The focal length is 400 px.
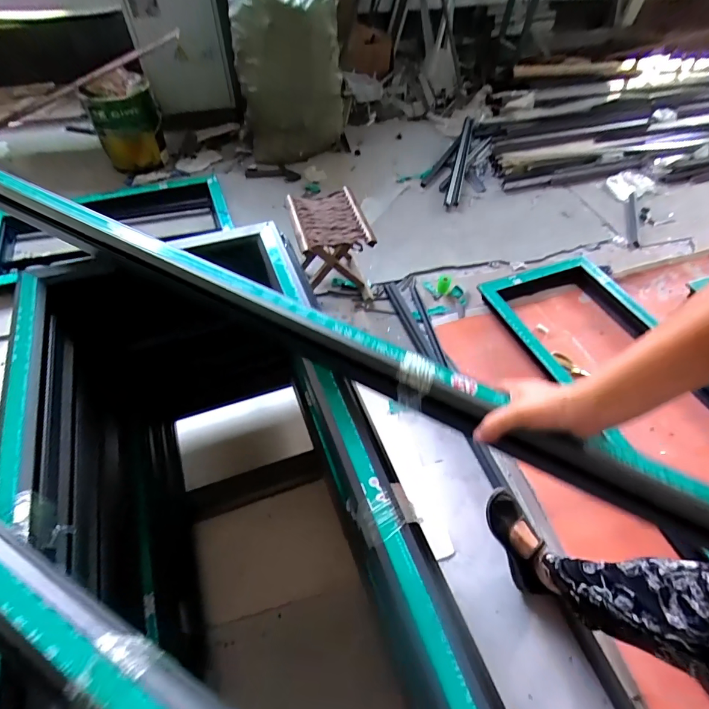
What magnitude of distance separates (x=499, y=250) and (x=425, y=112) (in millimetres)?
1158

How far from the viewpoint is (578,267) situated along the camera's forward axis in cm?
154.4

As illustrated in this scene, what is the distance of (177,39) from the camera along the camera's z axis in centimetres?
183.7

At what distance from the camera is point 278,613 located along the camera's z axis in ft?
2.921

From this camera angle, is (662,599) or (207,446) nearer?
(662,599)

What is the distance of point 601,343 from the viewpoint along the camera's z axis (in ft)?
4.713

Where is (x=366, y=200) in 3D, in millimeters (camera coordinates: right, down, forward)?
(58, -766, 2009)

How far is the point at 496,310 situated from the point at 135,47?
209.3 centimetres

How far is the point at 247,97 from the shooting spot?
6.638 feet

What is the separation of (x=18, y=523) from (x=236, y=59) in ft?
6.936

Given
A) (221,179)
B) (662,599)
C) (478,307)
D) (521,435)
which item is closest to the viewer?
(521,435)

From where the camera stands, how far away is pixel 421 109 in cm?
237.4

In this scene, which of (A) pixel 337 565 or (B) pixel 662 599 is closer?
(B) pixel 662 599

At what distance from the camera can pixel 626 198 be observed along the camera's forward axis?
191.3 centimetres

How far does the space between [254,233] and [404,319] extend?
0.821m

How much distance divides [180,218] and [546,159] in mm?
1796

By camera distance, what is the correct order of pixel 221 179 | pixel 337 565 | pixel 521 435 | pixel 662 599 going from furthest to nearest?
pixel 221 179, pixel 337 565, pixel 662 599, pixel 521 435

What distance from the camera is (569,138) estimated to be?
6.928 feet

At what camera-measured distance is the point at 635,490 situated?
43.4cm

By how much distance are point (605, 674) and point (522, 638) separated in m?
0.170

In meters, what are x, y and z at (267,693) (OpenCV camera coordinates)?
(-0.171, 0.668, 0.797)

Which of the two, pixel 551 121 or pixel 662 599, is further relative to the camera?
pixel 551 121

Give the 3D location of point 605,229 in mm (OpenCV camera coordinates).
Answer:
(1104, -553, 1783)
